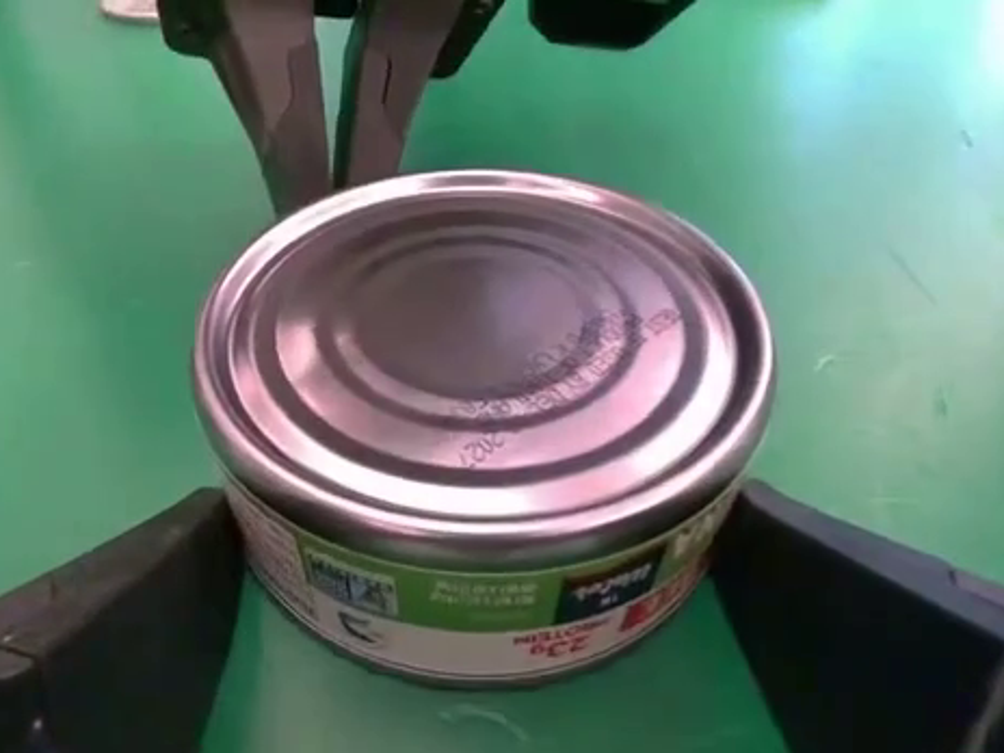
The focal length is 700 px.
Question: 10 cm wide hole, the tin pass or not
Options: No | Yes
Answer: Yes

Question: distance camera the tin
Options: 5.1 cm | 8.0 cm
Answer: 8.0 cm

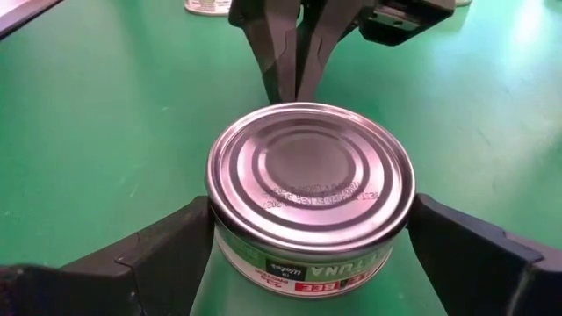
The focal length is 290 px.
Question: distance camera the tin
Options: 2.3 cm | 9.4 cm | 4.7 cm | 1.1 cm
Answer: 9.4 cm

